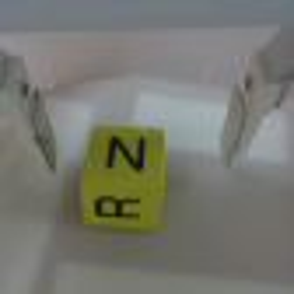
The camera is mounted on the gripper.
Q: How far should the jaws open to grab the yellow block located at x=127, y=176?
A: approx. 3 cm
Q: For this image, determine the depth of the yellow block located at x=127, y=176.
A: approx. 15 cm
